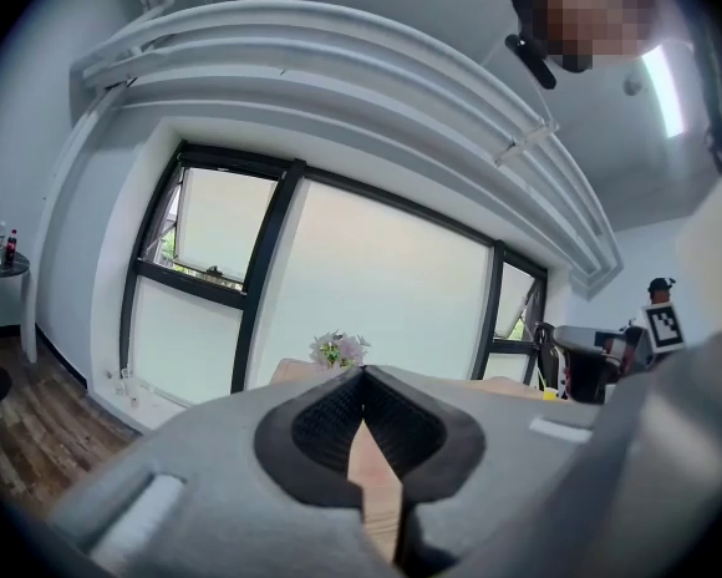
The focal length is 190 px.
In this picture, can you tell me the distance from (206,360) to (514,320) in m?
2.589

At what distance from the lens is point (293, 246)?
1071 mm

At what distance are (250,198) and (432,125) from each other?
3.724ft

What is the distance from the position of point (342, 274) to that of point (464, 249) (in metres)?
0.982

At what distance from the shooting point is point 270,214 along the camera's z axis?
947 mm

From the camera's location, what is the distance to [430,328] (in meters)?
1.276

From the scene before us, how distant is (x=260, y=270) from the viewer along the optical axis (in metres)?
0.929

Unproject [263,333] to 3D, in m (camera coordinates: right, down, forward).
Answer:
(-0.575, 0.265, 1.034)

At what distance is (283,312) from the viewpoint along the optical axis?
1.061 metres

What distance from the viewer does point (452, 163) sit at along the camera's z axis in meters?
0.950

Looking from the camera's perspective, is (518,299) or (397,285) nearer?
(397,285)

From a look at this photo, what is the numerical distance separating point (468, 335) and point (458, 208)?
38.14 inches

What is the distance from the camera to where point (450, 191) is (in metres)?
0.948

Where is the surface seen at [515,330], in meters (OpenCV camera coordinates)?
(1.611, 0.457, 1.619)

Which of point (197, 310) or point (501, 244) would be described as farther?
point (501, 244)

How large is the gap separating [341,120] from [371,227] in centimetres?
65.9

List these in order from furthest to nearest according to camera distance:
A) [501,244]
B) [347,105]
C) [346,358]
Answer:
[501,244], [347,105], [346,358]

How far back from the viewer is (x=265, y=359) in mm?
1035

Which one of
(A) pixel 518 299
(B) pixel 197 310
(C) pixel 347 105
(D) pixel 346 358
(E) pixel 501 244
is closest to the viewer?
(D) pixel 346 358

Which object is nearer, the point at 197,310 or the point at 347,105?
the point at 347,105

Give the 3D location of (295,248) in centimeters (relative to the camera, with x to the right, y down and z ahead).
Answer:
(-39.1, -24.0, 107.6)

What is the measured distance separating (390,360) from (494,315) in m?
0.924

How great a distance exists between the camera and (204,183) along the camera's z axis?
92.9 cm
